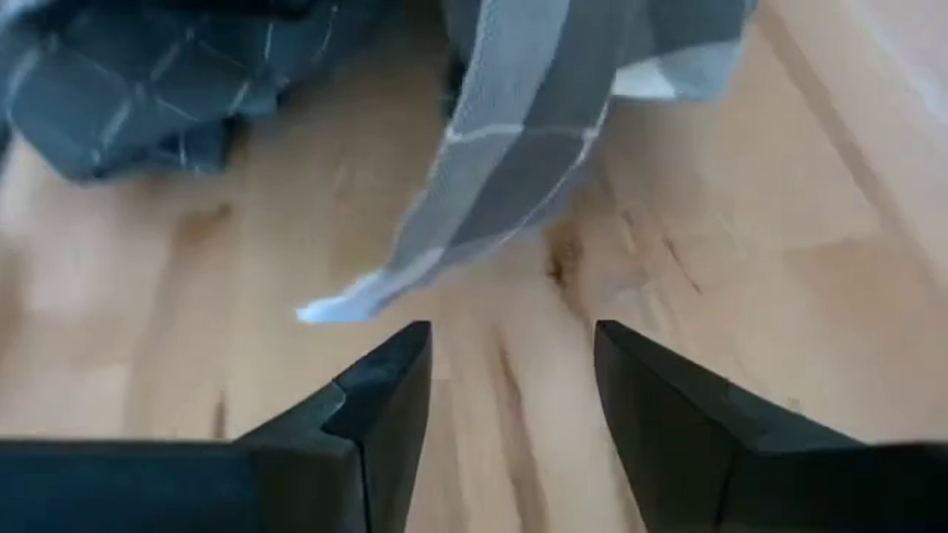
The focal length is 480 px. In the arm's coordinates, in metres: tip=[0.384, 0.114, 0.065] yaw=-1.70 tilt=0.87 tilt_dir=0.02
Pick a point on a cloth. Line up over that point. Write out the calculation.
Cloth: pixel (643, 59)
Going straight down, the gripper lands at: (536, 411)
Offset right in the picture ~ 0.043 m
Offset up in the picture ~ 0.091 m
Picture right, in the arm's axes = (cos(yaw), sin(yaw)) = (cos(-1.70), sin(-1.70)) = (-0.129, -0.992)
Picture up, in the arm's axes = (-sin(yaw), cos(yaw)) = (0.992, -0.129)
Move = offset right * picture right + offset up * picture up = 0.043 * (-0.129, -0.992) + 0.091 * (0.992, -0.129) = (0.085, -0.054) m
Target = tip + move = (0.384, 0.114) + (0.085, -0.054) = (0.469, 0.060) m
Length of the move = sqrt(0.085**2 + (-0.054)**2) = 0.101 m
Lined up before the move (within 0.02 m)? 0.101 >= 0.02, so no
